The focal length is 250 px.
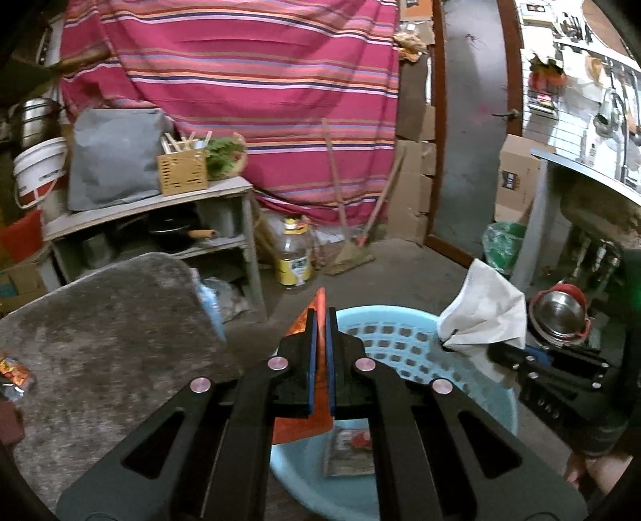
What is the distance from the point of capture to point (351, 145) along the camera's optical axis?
49.61 inches

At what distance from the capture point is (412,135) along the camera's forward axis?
136.6 centimetres

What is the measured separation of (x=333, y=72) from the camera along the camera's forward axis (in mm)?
1014

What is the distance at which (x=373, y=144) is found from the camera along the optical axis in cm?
131.0

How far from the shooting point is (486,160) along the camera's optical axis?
1043 millimetres

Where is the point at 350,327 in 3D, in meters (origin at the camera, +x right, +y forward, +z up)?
(0.036, 0.285, -0.086)

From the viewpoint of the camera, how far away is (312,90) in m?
1.018

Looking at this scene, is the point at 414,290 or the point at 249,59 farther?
the point at 414,290

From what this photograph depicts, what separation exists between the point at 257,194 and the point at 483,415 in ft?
3.930

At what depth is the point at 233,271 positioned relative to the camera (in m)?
1.003

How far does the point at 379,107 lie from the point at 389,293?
1034 millimetres

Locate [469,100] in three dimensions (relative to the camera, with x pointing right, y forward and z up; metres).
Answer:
(0.829, 0.995, 0.863)

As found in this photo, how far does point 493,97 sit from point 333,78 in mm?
862

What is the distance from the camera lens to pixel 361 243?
1460 mm

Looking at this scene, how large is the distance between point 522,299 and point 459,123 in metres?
1.391

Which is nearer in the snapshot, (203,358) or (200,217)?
(203,358)

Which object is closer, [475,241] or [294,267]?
[294,267]

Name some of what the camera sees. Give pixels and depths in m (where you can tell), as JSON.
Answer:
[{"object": "broom", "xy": [349, 249], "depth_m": 1.355}, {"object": "wooden box", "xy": [182, 172], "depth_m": 0.629}, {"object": "striped red cloth", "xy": [257, 92], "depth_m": 0.906}, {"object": "shelf", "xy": [152, 204], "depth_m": 0.587}, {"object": "grey bag", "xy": [112, 154]}]
